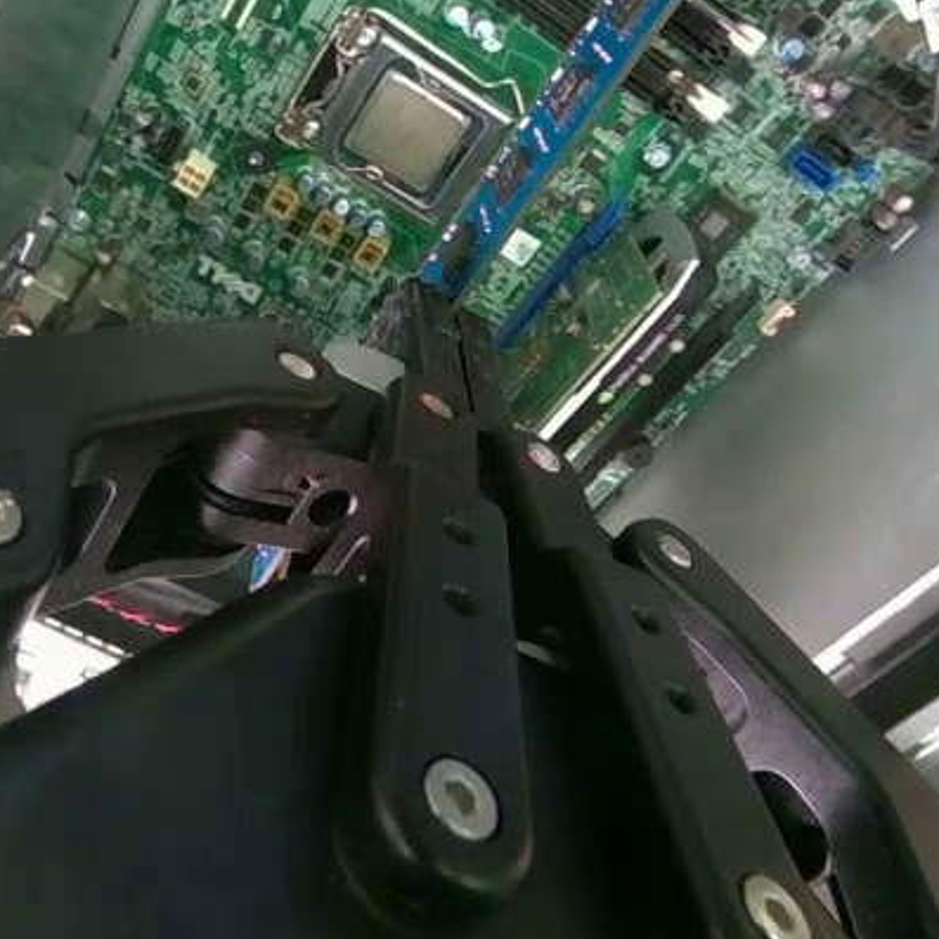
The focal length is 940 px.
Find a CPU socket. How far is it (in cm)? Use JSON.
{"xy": [384, 105], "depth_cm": 30.8}
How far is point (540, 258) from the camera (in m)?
0.341
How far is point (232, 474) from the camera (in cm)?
11.1
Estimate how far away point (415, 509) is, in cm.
9.6
